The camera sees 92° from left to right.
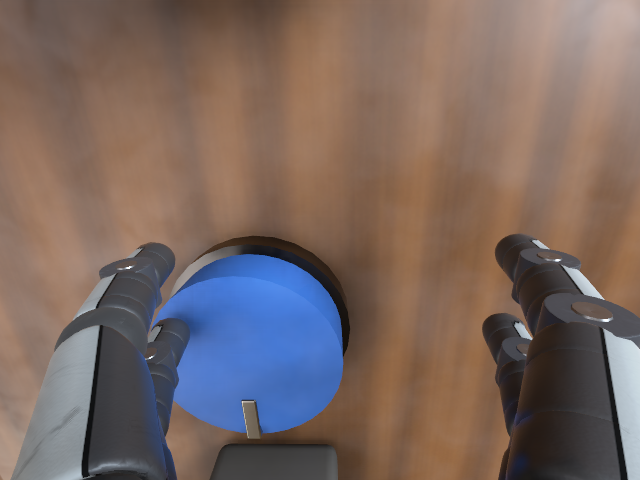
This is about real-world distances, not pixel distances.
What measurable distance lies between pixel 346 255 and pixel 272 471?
16.2 cm

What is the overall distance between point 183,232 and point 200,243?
11 millimetres

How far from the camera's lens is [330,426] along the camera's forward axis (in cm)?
22.9

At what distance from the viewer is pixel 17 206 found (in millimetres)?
178

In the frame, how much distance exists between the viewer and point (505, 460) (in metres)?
0.080

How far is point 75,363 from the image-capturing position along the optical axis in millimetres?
59

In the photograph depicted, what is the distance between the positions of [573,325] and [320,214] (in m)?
0.125

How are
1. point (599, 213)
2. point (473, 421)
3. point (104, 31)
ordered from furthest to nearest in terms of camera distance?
1. point (473, 421)
2. point (599, 213)
3. point (104, 31)

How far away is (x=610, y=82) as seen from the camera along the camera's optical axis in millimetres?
145

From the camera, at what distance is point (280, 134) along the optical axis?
15.8 cm

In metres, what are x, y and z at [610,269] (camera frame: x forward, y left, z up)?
(0.177, -0.168, -0.017)

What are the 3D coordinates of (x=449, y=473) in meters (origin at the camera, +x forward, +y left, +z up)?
(0.241, -0.102, -0.184)

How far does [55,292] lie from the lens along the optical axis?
7.75 inches

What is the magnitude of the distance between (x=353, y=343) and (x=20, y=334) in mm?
227

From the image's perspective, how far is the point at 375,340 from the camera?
20.0 centimetres

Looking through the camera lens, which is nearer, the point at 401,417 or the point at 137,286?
the point at 137,286

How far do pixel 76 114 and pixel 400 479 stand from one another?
1.087ft

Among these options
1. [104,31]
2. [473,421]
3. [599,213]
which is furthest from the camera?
[473,421]

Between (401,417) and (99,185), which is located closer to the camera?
(99,185)

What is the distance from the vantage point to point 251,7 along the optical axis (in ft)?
0.459

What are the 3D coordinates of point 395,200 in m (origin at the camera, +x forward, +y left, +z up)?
(0.168, -0.041, 0.022)
